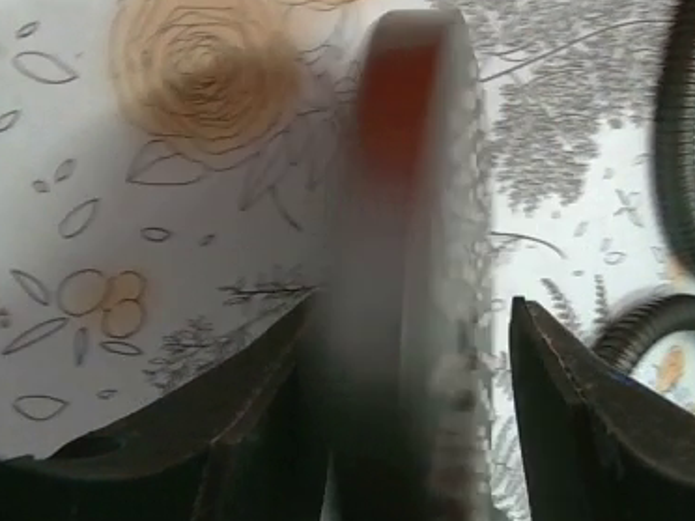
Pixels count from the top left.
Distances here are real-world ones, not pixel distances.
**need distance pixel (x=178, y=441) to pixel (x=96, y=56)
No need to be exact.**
Estimated: 3in.

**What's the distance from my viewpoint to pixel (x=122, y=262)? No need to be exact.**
6in from the camera.

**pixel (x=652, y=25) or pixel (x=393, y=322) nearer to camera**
Pixel (x=393, y=322).

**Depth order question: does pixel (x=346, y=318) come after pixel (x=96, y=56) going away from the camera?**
no

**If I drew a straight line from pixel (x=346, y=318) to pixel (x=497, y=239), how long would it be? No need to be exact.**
It comes to 5in.

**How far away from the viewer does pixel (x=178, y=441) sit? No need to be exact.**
Its depth is about 3in.

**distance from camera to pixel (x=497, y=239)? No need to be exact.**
The camera is 8in from pixel (x=497, y=239).

